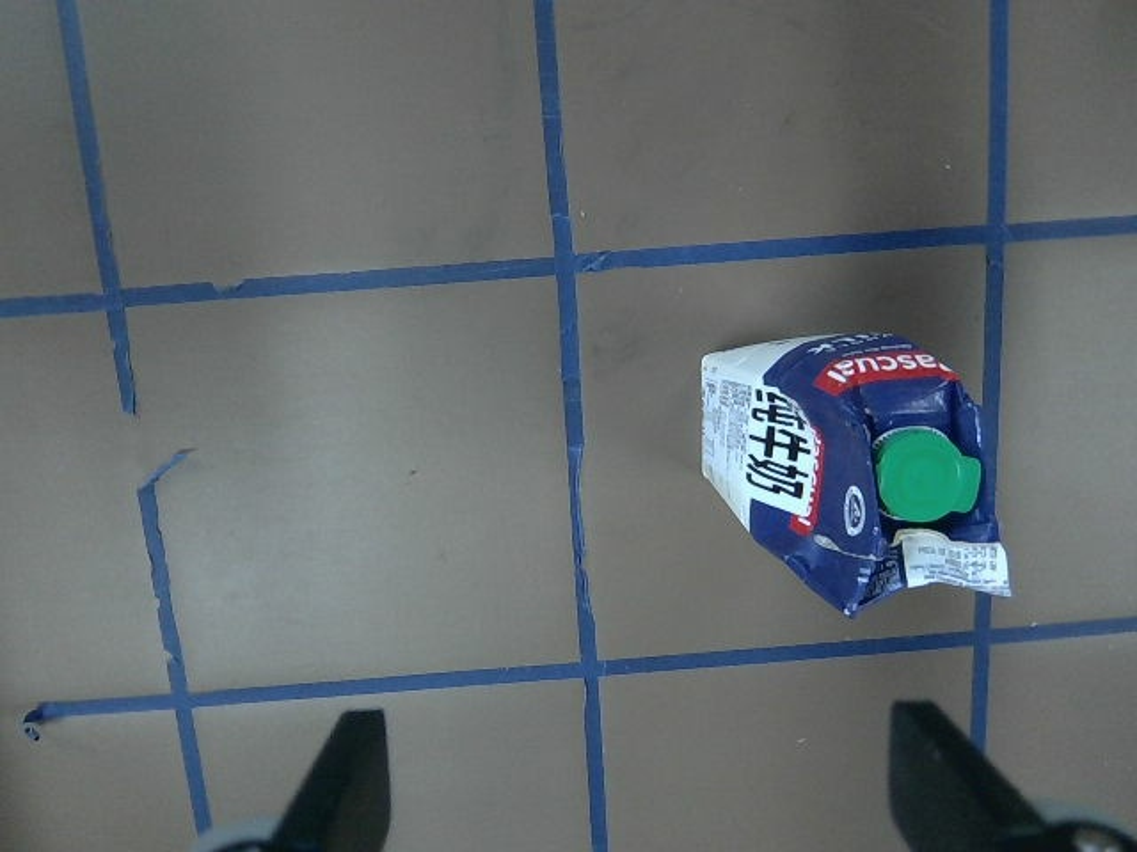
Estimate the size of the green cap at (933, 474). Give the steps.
Actual span: about 3.5 cm
Opposite edges: (876, 474), (979, 474)
Apparent span = 979 - 876 = 103 px
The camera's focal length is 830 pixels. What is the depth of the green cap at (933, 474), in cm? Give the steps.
Depth = focal length * actual span / apparent span = 830 * 3.5 / 103 = 28.2 cm
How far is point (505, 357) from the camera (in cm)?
45.8
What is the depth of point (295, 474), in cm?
46.7
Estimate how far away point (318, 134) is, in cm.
43.2
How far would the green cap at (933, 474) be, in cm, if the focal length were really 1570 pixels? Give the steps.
Depth = focal length * actual span / apparent span = 1570 * 3.5 / 103 = 53.3 cm
